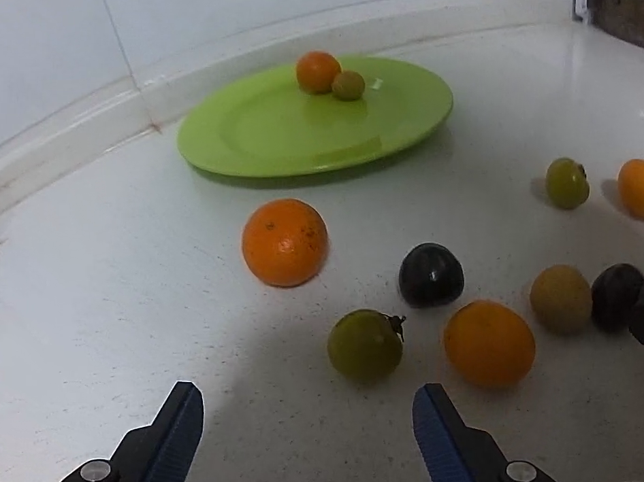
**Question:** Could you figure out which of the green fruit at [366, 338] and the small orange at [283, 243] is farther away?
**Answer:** small orange

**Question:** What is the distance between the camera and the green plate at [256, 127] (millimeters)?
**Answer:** 320

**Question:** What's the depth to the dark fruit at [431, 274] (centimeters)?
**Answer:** 16

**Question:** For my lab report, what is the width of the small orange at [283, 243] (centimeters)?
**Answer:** 4

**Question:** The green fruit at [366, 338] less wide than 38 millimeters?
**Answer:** yes

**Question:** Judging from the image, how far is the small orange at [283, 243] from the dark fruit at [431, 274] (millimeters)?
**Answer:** 64

